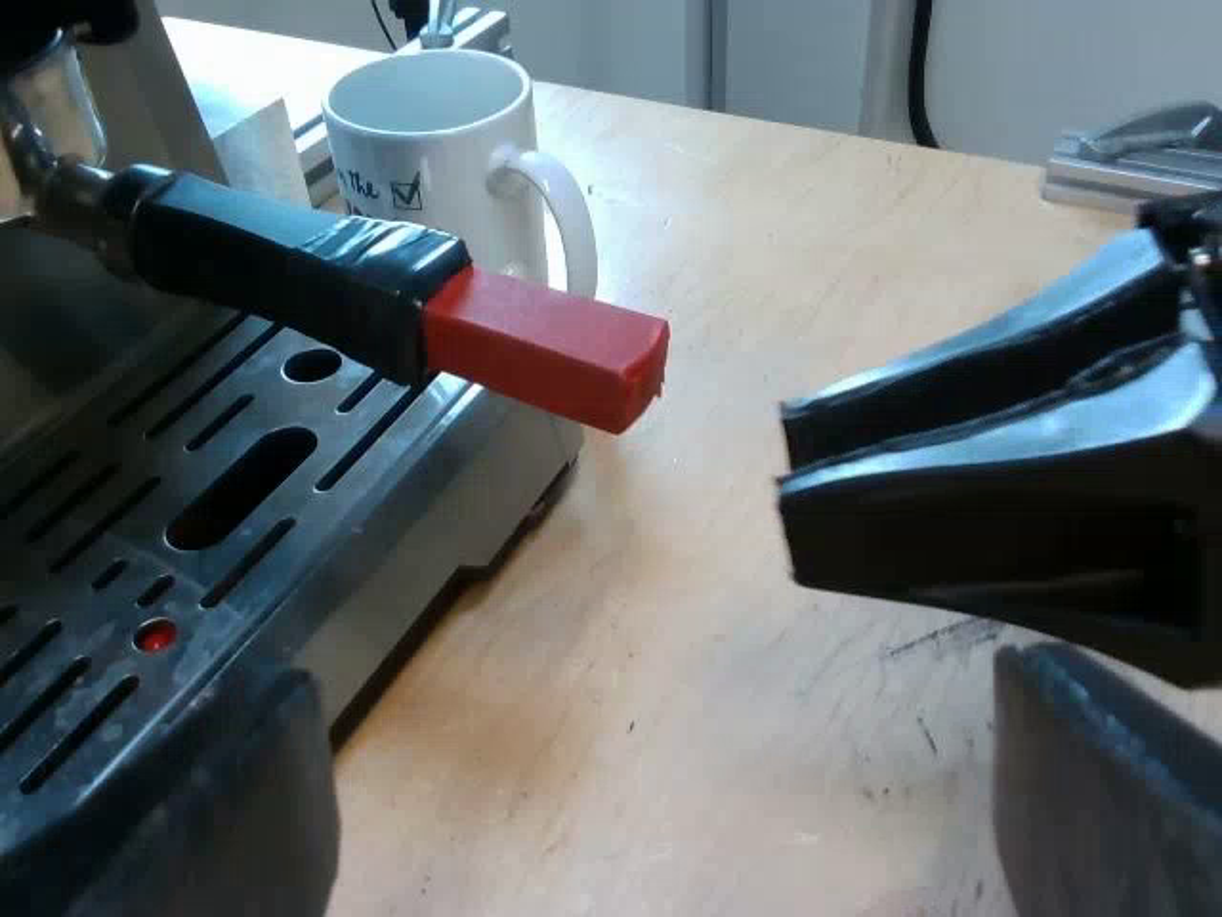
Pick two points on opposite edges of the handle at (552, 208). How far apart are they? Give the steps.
Actual size ~ 5.7 cm
Endpoints: (504, 147), (597, 267)
Size in pixels = sqrt((597 - 504)**2 + (267 - 147)**2) = 152 px
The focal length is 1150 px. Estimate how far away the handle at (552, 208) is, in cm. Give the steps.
Distance from the camera = focal length * actual size / size in pixels = 1150 * 5.7 / 152 = 43.1 cm
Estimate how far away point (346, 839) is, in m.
0.313
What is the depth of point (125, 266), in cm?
26.2
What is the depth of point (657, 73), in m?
1.313
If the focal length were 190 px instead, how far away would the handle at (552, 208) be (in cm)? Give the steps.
Distance from the camera = focal length * actual size / size in pixels = 190 * 5.7 / 152 = 7.1 cm
